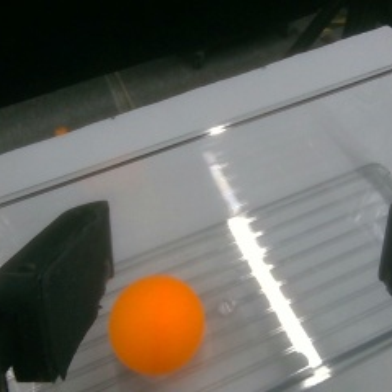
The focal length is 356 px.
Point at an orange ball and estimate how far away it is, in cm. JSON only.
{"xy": [157, 324], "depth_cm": 13.9}
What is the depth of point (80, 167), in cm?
23.6
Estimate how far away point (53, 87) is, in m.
1.156
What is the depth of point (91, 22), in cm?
101.7
